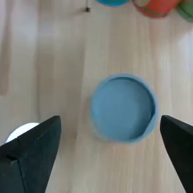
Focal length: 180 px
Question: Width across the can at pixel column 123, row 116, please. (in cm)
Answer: Approximately 6.3 centimetres

